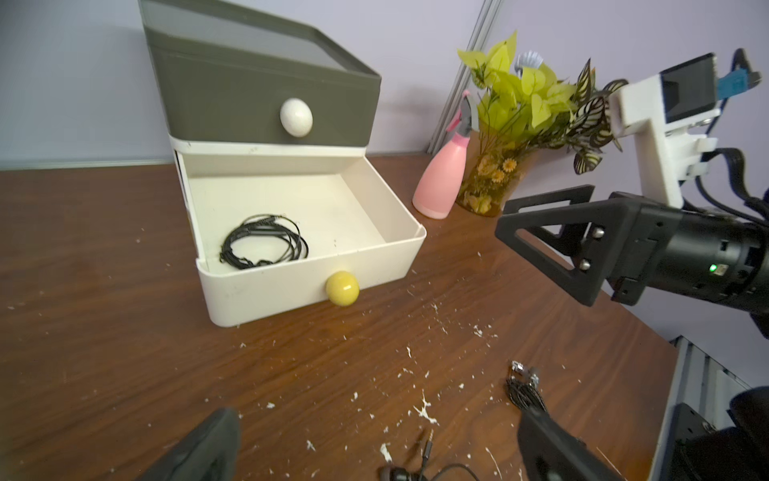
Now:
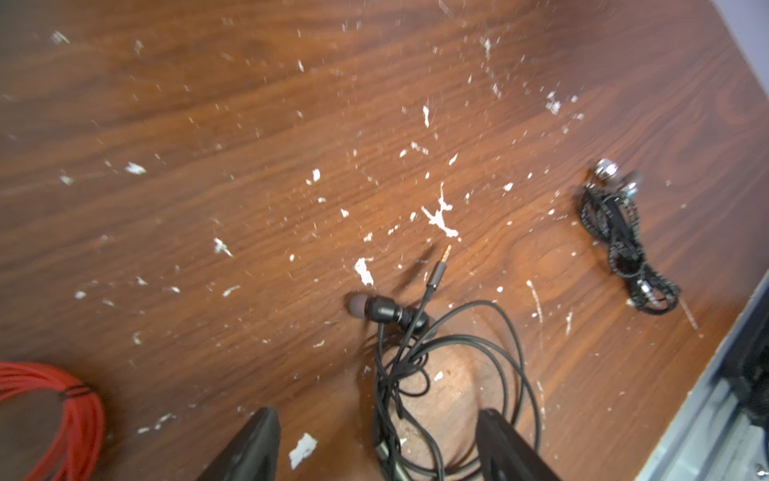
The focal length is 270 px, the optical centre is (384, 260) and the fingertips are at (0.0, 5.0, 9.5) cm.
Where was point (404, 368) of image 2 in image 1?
out of view
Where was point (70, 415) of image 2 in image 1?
out of view
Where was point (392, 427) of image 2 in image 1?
out of view
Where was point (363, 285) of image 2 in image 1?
[386, 461]
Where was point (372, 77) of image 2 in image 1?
[379, 336]
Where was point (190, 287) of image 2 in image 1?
[294, 473]
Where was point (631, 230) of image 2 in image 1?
[541, 405]
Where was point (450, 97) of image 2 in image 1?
[420, 339]
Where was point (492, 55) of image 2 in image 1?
[439, 312]
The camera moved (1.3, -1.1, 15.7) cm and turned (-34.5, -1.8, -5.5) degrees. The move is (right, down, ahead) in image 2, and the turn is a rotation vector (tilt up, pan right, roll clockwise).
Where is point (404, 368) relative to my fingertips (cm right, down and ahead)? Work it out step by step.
Same point in image 1: out of view, so can't triangulate
Estimated depth ≈ 11.9 cm
Right of the camera ≈ 0.9 cm
Down from the camera ≈ 4.4 cm
From the fingertips = (right, down, depth) - fingertips = (0.9, 4.4, 11.9) - (0.0, 5.0, 9.5) = (0.9, -0.6, 2.4) cm
Between the fingers? no
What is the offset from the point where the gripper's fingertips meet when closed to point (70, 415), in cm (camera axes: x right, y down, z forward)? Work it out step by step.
Same point in image 1: out of view, so can't triangulate
Estimated depth ≈ 9.4 cm
Right of the camera ≈ -11.0 cm
Down from the camera ≈ 5.0 cm
From the fingertips = (right, down, depth) - fingertips = (-11.0, 5.0, 9.4) - (0.0, 5.0, 9.5) = (-11.0, 0.0, -0.1) cm
Between the fingers? no
